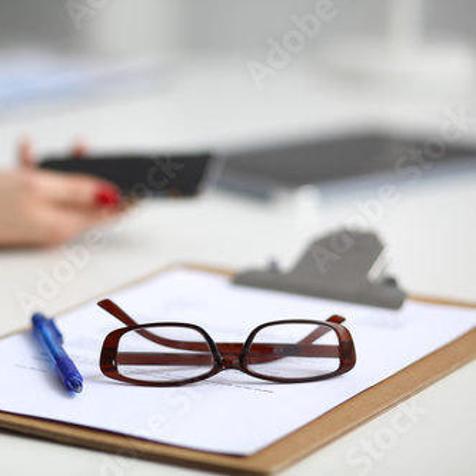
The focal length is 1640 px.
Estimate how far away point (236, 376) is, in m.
0.92
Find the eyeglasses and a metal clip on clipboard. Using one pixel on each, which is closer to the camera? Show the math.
Eyeglasses: pixel (210, 356), depth ≈ 93.0 cm
Metal clip on clipboard: pixel (336, 272), depth ≈ 106.1 cm
Compare the depths: 93.0 < 106.1
Closer: eyeglasses
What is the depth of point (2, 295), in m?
1.12
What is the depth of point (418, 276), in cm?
112.5
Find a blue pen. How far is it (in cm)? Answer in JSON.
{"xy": [56, 352], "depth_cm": 94.4}
